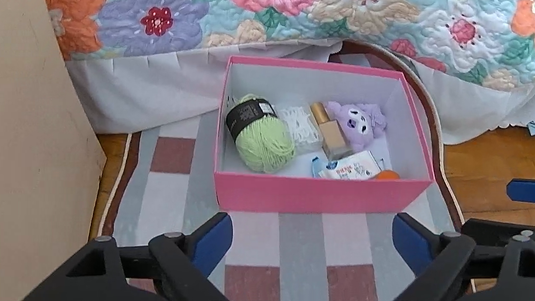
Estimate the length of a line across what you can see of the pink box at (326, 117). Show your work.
Physical size: about 22.8 cm
Opposite edges: (321, 212), (330, 63)
Apparent size = sqrt((330 - 321)^2 + (212 - 63)^2) = 149 px
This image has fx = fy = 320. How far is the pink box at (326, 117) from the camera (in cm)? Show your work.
Depth = focal length * physical size / apparent size = 320 * 22.8 / 149 = 49.0 cm
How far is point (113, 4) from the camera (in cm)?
33.0
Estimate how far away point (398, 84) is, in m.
0.52
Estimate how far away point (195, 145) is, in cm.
48.9
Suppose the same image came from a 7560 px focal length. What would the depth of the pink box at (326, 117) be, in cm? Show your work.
Depth = focal length * physical size / apparent size = 7560 * 22.8 / 149 = 1156.8 cm
